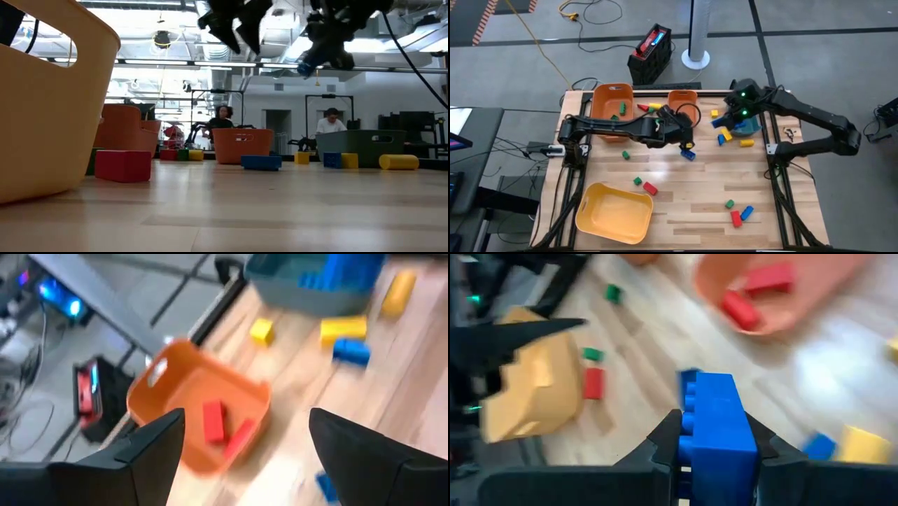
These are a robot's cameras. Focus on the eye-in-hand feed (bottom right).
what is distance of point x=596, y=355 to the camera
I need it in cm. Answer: Depth: 48.0 centimeters.
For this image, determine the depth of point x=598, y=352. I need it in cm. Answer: About 48.3 centimeters.
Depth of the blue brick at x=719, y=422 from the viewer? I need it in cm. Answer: Maybe 7.6 centimeters.
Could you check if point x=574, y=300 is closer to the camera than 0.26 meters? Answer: no
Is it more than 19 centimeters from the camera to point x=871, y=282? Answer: yes
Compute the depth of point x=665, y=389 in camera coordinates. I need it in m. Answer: Approximately 0.390 meters.
